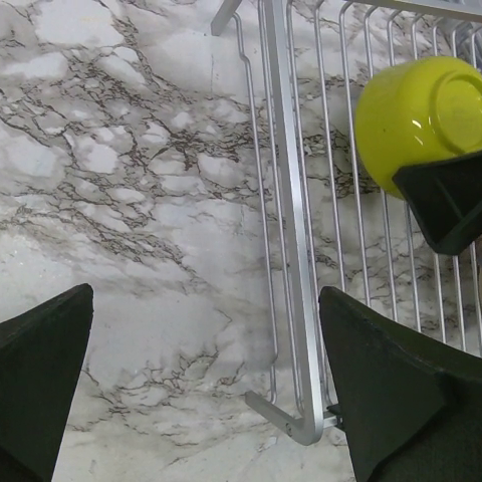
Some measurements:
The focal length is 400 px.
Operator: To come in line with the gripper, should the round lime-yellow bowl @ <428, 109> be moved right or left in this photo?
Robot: Left.
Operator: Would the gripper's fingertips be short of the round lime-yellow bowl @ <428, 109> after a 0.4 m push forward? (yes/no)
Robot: No.
